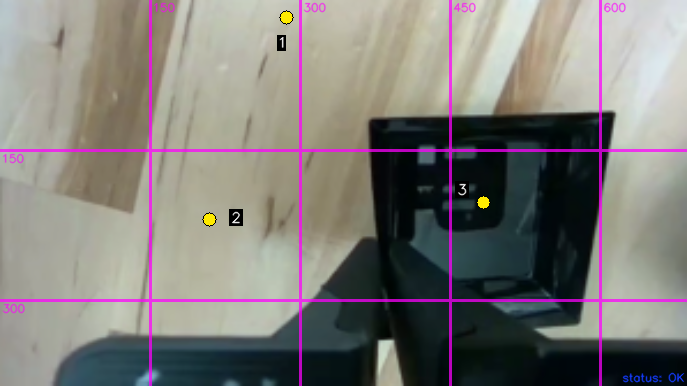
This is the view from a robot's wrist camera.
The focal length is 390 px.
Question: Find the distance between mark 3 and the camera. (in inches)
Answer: 4.3 inches

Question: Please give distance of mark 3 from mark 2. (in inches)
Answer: 3.1 inches

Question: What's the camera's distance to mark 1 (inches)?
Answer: 3.9 inches

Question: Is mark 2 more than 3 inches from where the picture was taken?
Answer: yep

